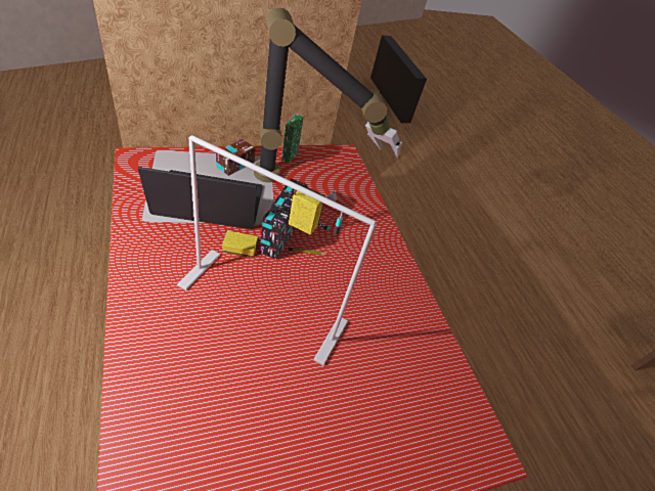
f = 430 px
which one closer to camera, the laptop at <212, 197> or the box at <238, 150>?
A) the box
B) the laptop
B) the laptop
which one closer to camera, point <50, 232> or point <227, 217>?
A) point <50, 232>
B) point <227, 217>
B) point <227, 217>
which one closer to camera, point <183, 222> or point <506, 478>?
A) point <183, 222>
B) point <506, 478>
B) point <506, 478>
which one closer to camera, point <236, 145> or the sponge at <239, 243>?
A) point <236, 145>
B) the sponge at <239, 243>
B) the sponge at <239, 243>
which one closer to camera, point <248, 236> or point <207, 165>?
A) point <248, 236>
B) point <207, 165>
A) point <248, 236>
how far is the sponge at <239, 243> from the box at <238, 150> in real life
A) 2.0 feet
B) 1.4 feet
B) 1.4 feet
Roughly how far is point <50, 232> from the laptop at <212, 197> in the actual scene?
A) 2.7 feet
B) 4.9 feet
B) 4.9 feet
Please determine how far apart point <183, 222> and point <236, 145> are.
A) 0.4 feet
B) 1.3 feet
C) 0.7 feet
B) 1.3 feet
